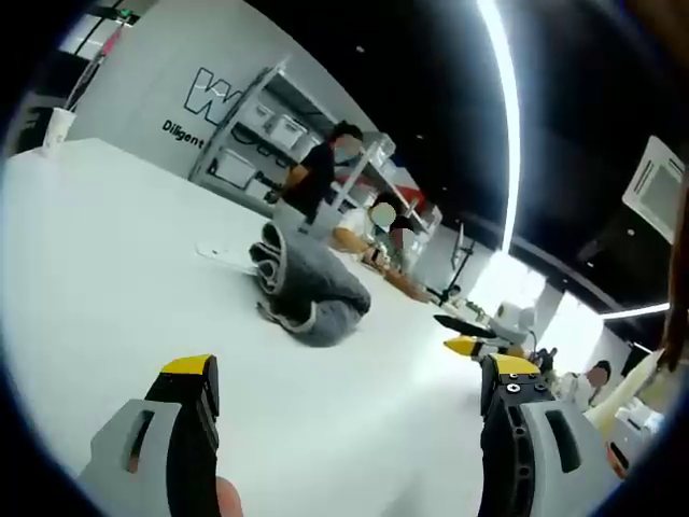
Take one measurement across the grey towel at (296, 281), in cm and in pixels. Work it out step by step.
Actual span ≈ 18.3 cm
Endpoints: (249, 249), (357, 322)
Apparent span = sqrt((357 - 249)^2 + (322 - 249)^2) = 130 px
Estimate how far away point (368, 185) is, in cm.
336.6
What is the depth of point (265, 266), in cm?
28.4
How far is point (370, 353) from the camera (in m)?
0.31
